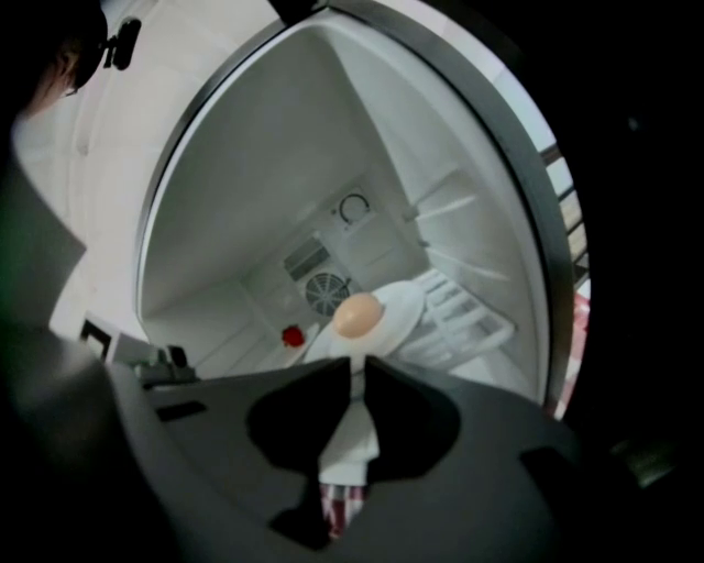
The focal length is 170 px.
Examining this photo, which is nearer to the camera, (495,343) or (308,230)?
(495,343)

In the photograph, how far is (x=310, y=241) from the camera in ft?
0.90

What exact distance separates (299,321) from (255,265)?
0.472 ft

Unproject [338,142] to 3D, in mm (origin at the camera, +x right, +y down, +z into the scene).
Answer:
(-16, -128, 129)

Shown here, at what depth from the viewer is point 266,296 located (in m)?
0.32

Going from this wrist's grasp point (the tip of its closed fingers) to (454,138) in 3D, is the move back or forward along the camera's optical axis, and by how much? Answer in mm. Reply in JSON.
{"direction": "back", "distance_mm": 65}

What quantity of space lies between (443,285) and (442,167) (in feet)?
0.43

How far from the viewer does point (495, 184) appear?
40 millimetres

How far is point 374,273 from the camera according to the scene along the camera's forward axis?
0.27m

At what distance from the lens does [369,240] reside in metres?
0.26

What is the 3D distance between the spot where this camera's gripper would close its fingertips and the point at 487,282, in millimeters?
102

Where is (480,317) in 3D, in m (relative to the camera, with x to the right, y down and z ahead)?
(0.086, 0.027, 0.098)

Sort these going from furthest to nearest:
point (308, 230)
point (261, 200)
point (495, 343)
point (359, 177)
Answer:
point (308, 230)
point (359, 177)
point (261, 200)
point (495, 343)

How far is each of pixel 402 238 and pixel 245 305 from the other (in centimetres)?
33.1

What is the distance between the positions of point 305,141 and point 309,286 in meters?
0.22

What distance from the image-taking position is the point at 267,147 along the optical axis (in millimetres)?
95

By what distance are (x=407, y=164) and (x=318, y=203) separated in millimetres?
188

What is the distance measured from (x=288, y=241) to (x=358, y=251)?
125 mm

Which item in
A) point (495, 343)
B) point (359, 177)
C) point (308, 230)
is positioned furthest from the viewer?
point (308, 230)

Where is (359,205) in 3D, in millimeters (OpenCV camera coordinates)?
(6, -113, 241)

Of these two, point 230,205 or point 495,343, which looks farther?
point 230,205

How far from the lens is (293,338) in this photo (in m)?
0.25

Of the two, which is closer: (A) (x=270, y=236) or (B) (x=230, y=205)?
(B) (x=230, y=205)

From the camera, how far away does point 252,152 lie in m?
0.09

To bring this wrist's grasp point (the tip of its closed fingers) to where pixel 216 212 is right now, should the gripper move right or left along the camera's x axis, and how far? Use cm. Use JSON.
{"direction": "left", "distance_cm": 11.8}

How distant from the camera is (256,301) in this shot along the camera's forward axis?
0.33 meters

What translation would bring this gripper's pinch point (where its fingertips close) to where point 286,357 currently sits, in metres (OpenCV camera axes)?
(-0.104, 0.074, 0.135)
